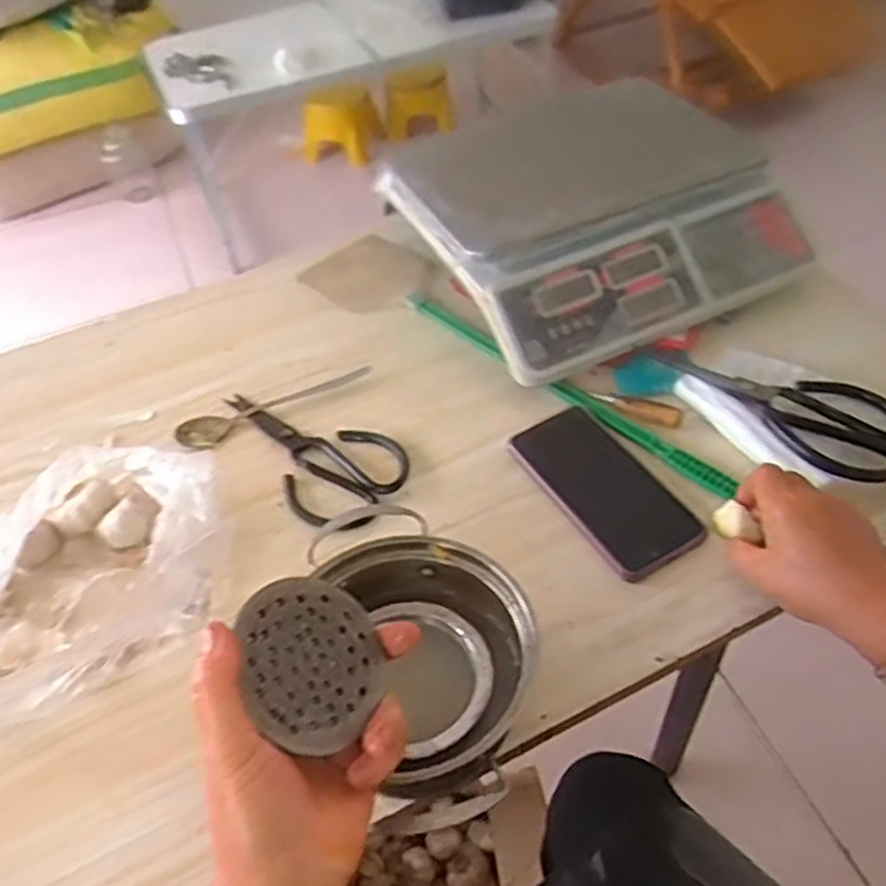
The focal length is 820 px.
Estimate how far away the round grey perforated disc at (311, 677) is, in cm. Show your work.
Edges: (310, 576), (310, 757)
Actual span parallel to the image plane ≈ 8.6 cm
Span in pixels = 757 - 576 = 181 px
Depth = focal length * actual span / span in pixels = 820 * 8.6 / 181 = 39.0 cm
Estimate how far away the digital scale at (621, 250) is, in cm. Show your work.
Edges: (451, 273), (760, 153)
Actual span parallel to the image plane ≈ 33.0 cm
Span in pixels = sqrt((760 - 451)^2 + (273 - 153)^2) = 331 px
Depth = focal length * actual span / span in pixels = 820 * 33.0 / 331 = 81.8 cm
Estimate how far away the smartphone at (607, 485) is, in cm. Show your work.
Edges: (545, 419), (671, 562)
Actual span parallel to the image plane ≈ 15.0 cm
Span in pixels = sqrt((671 - 545)^2 + (562 - 419)^2) = 191 px
Depth = focal length * actual span / span in pixels = 820 * 15.0 / 191 = 64.4 cm
